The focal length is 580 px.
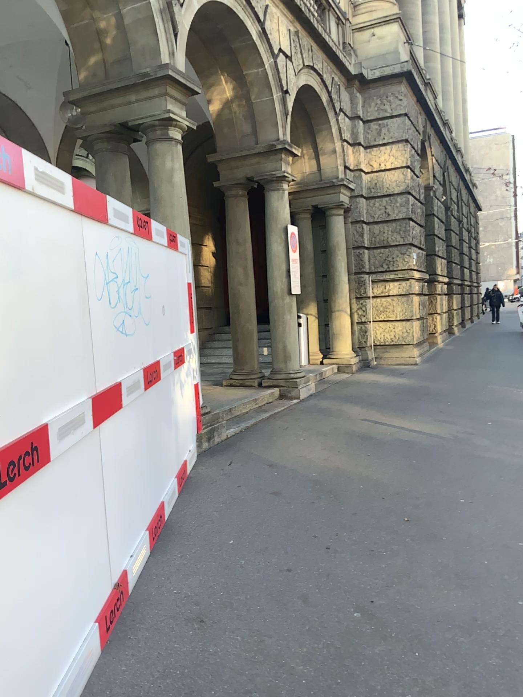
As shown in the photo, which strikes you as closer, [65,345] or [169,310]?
[65,345]

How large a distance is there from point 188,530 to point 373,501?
1.37 meters

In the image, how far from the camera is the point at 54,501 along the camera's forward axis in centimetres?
219

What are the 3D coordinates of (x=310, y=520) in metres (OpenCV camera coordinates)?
(0.34, 1.23, 3.95)

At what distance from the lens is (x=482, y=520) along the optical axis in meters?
3.83

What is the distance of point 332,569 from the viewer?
3246mm

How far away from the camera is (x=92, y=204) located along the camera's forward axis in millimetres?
2822

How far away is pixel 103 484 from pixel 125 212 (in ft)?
5.19

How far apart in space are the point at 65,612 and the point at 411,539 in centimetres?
217

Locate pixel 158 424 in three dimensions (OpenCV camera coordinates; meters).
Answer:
(-0.71, 0.59, 4.03)

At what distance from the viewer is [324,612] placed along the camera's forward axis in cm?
282

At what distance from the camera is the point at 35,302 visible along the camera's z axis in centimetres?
210

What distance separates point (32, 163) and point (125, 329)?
4.35 ft

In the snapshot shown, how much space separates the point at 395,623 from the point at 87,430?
168 cm

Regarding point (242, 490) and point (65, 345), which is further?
point (242, 490)

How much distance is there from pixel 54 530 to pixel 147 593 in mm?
1101

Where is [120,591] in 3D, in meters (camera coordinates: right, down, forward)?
(-0.68, 1.21, 2.79)

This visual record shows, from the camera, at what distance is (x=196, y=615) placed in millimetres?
2844

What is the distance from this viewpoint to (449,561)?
3289 millimetres

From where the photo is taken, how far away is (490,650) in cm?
249
